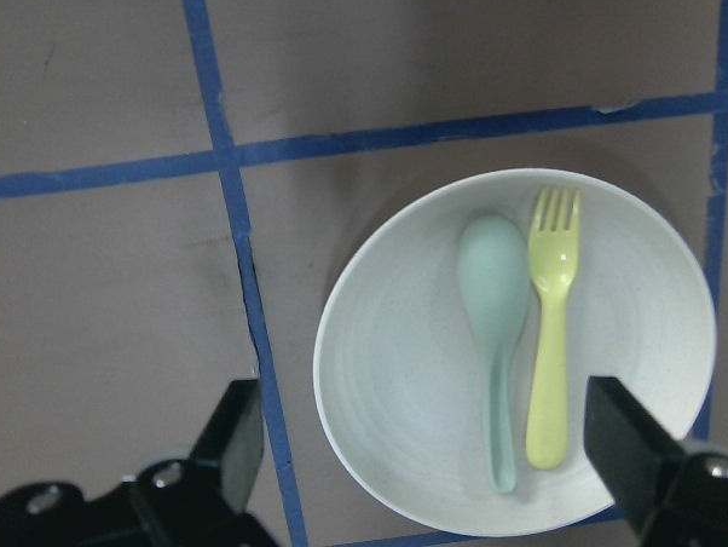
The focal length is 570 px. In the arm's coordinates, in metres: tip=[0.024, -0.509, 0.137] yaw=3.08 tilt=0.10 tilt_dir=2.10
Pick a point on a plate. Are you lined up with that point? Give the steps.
Plate: pixel (398, 368)
Where the gripper would land: (397, 266)
Offset right in the picture: about 0.000 m
Offset up in the picture: about -0.058 m
Picture right, in the arm's axes = (cos(yaw), sin(yaw)) = (cos(3.08), sin(3.08)) = (-0.998, 0.062)
Picture up, in the arm's axes = (-sin(yaw), cos(yaw)) = (-0.062, -0.998)
Move = offset right * picture right + offset up * picture up = 0.000 * (-0.998, 0.062) + (-0.058) * (-0.062, -0.998) = (0.004, 0.058) m
New position = tip + move = (0.024, -0.509) + (0.004, 0.058) = (0.028, -0.451) m
Distance to move = sqrt(0.004^2 + 0.058^2) = 0.058 m
Lined up (within 0.02 m)? 0.058 >= 0.02, so no
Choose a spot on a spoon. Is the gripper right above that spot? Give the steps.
Spoon: pixel (491, 265)
Where the gripper would land: (397, 266)
Offset right in the picture: about 0.043 m
Offset up in the picture: about 0.001 m
Picture right, in the arm's axes = (cos(yaw), sin(yaw)) = (cos(3.08), sin(3.08)) = (-0.998, 0.062)
Picture up, in the arm's axes = (-sin(yaw), cos(yaw)) = (-0.062, -0.998)
Move = offset right * picture right + offset up * picture up = 0.043 * (-0.998, 0.062) + 0.001 * (-0.062, -0.998) = (-0.043, 0.002) m
New position = tip + move = (0.024, -0.509) + (-0.043, 0.002) = (-0.019, -0.507) m
Distance to move = sqrt((-0.043)^2 + 0.002^2) = 0.043 m
Lined up (within 0.02 m)? 0.043 >= 0.02, so no
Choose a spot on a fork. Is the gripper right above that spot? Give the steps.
Fork: pixel (554, 235)
Where the gripper would land: (397, 266)
Offset right in the picture: about 0.073 m
Offset up in the picture: about 0.014 m
Picture right, in the arm's axes = (cos(yaw), sin(yaw)) = (cos(3.08), sin(3.08)) = (-0.998, 0.062)
Picture up, in the arm's axes = (-sin(yaw), cos(yaw)) = (-0.062, -0.998)
Move = offset right * picture right + offset up * picture up = 0.073 * (-0.998, 0.062) + 0.014 * (-0.062, -0.998) = (-0.074, -0.009) m
New position = tip + move = (0.024, -0.509) + (-0.074, -0.009) = (-0.050, -0.518) m
Distance to move = sqrt((-0.074)^2 + (-0.009)^2) = 0.075 m
Lined up (within 0.02 m)? 0.075 >= 0.02, so no
